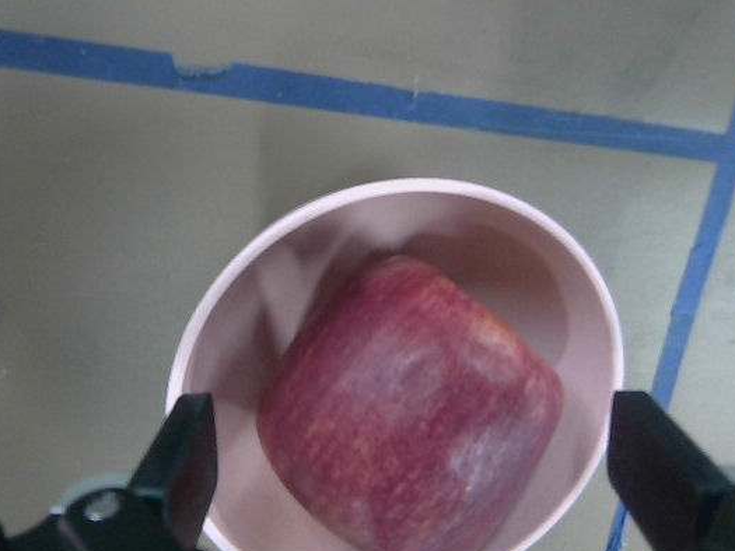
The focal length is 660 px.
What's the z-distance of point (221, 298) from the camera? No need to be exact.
151mm.

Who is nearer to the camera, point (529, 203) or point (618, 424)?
Point (618, 424).

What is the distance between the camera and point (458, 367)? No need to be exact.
164mm.

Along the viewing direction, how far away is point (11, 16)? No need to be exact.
170mm.

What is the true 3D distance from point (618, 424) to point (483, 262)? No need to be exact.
70mm.

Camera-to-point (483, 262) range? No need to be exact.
198mm.

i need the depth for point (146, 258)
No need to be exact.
196mm.

